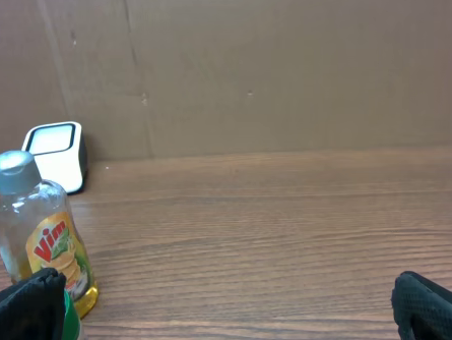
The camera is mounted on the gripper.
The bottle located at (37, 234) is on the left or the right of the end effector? left
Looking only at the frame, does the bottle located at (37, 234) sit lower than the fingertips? no
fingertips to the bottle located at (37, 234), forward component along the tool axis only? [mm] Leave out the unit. 143
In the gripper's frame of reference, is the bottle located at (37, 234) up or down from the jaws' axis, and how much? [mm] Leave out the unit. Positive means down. 88
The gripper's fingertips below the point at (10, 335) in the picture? no
